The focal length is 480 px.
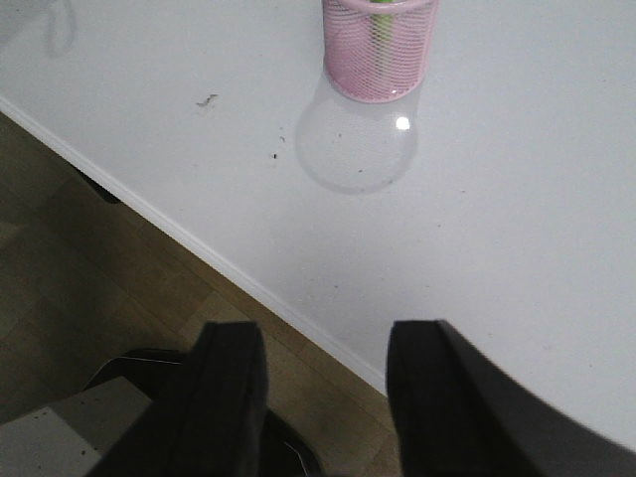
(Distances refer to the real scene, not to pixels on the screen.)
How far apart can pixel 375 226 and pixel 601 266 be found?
0.146 metres

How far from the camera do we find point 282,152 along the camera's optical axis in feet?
1.185

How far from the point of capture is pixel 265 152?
0.362 meters

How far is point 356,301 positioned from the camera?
12.47 inches

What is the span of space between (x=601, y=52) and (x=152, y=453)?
1.366 ft

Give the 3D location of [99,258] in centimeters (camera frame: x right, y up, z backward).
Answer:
(-52.5, -7.3, -115.8)

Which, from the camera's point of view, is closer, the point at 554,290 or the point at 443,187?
the point at 554,290

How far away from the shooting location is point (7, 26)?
0.425 m

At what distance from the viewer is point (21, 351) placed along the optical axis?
1.092 metres

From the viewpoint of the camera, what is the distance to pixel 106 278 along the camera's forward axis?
1138 millimetres

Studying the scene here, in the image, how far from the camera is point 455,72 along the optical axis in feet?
1.231

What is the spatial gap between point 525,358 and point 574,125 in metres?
0.172

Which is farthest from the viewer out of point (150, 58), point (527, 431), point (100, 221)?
point (100, 221)

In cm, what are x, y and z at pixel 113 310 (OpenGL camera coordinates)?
(-47.1, -18.7, -110.9)

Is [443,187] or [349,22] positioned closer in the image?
[349,22]

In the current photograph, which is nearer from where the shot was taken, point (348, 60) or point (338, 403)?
point (348, 60)

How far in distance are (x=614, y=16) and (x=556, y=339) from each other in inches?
10.31

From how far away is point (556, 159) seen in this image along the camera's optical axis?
1.125 feet

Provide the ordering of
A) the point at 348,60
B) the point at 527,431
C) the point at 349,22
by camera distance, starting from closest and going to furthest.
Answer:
the point at 527,431
the point at 349,22
the point at 348,60

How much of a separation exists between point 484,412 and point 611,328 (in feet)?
0.885

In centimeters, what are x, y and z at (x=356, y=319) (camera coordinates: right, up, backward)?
(2.2, -5.9, -31.2)

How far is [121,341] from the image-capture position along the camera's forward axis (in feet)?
3.552

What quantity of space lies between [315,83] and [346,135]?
0.174ft
